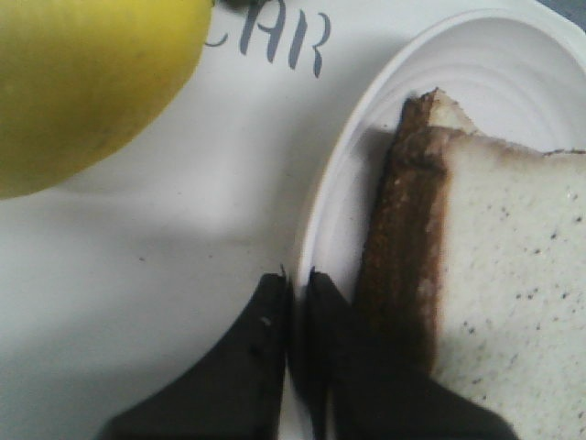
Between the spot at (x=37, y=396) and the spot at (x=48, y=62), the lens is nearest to the spot at (x=48, y=62).
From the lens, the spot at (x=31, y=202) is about 12.4 centimeters away.
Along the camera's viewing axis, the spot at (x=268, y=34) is 18.2 centimeters out.
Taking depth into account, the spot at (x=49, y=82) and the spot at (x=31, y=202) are 5.0 centimeters apart.
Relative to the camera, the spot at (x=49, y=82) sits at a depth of 8.7 centimeters.
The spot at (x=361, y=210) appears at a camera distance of 15.6 centimeters.
